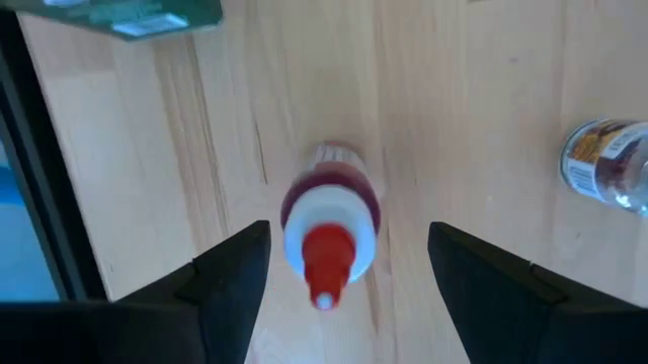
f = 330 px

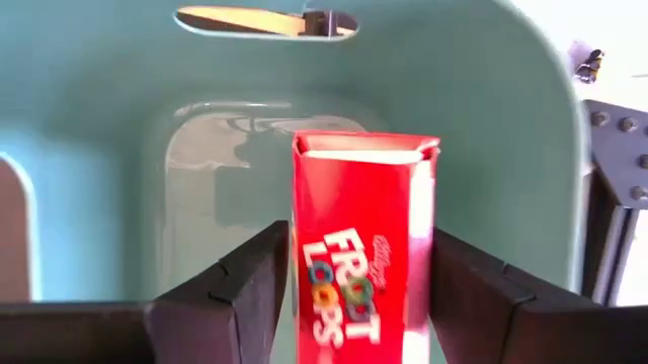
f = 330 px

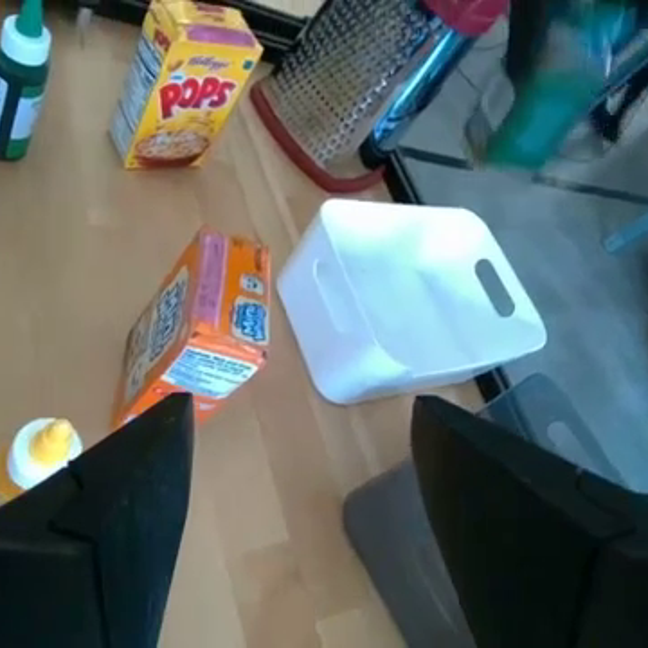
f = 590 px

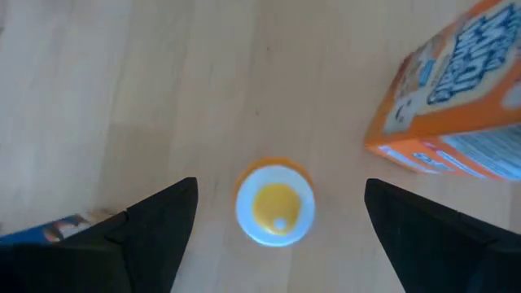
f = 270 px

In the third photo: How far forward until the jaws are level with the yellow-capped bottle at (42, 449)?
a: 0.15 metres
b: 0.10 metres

b

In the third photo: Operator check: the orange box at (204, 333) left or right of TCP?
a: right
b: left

b

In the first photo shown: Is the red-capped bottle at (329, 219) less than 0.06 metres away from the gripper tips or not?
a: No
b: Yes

b

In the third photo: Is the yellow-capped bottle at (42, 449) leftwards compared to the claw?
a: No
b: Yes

b

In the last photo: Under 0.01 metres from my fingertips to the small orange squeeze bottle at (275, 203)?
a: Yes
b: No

b

